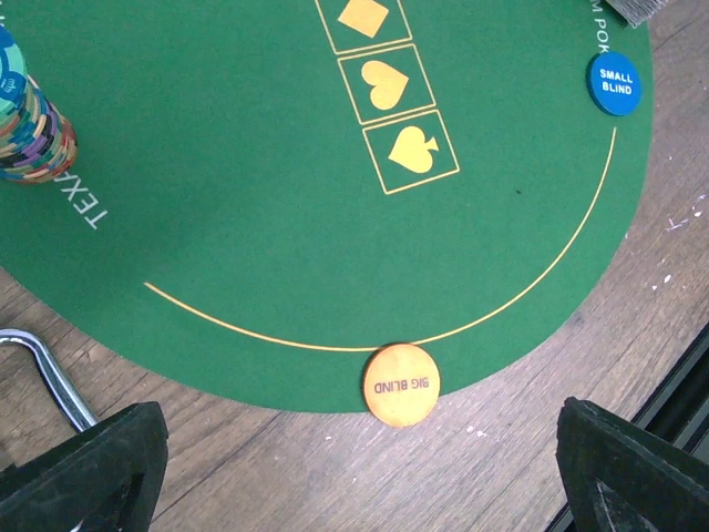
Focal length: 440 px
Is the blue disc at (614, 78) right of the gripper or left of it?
Right
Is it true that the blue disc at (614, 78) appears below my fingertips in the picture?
No
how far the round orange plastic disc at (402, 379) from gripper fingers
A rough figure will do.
168 millimeters
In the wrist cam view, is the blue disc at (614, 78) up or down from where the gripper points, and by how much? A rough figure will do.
Up: 67 millimeters
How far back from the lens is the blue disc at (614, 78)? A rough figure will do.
325 millimeters
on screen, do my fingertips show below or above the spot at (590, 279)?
Below
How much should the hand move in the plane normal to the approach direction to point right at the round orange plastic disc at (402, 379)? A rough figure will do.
Right: 25 millimeters / down: 97 millimeters
